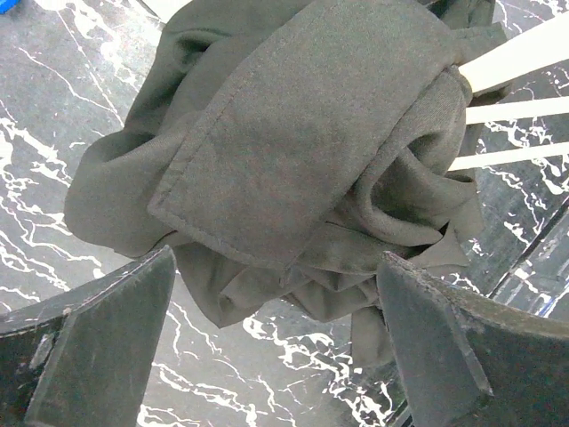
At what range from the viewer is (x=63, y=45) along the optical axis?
0.305 m

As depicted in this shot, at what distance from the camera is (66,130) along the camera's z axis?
31.5 cm

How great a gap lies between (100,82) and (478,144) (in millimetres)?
383

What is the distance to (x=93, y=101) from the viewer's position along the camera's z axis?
1.033 feet

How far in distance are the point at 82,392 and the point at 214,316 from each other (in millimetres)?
245

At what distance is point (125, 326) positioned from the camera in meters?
0.106

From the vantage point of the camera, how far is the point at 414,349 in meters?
0.109

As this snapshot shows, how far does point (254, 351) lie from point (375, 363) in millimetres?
137

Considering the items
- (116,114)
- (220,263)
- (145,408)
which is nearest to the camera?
(220,263)

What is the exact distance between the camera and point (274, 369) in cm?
38.0

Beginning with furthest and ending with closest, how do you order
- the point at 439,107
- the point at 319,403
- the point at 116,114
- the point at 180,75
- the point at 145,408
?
the point at 319,403 > the point at 145,408 > the point at 116,114 > the point at 180,75 > the point at 439,107

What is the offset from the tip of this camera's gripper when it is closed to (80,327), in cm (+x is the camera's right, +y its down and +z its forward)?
(-4.5, 0.8, -6.7)

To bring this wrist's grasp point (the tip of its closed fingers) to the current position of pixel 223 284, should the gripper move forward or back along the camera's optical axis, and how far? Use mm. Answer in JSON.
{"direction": "forward", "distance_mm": 148}

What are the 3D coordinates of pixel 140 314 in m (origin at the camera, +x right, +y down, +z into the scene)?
(-0.046, 0.033, 0.117)

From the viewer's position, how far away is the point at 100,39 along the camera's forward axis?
308mm

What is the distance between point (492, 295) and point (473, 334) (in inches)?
15.57

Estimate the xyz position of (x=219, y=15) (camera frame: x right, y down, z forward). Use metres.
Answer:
(-0.047, -0.160, 0.276)

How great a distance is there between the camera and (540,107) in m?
0.147

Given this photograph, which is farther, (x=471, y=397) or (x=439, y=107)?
(x=439, y=107)

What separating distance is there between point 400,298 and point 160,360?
31.5cm

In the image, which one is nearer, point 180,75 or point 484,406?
point 484,406

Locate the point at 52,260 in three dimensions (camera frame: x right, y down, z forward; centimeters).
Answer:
(-21.6, 4.2, 33.1)

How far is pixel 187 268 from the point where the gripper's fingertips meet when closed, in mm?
176

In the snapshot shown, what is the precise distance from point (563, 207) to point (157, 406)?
1.667 feet

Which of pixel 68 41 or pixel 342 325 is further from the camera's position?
pixel 342 325

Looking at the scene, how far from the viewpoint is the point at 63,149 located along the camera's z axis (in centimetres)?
31.8

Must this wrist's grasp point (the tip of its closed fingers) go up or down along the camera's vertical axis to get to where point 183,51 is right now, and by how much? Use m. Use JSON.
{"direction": "up", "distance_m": 0.144}
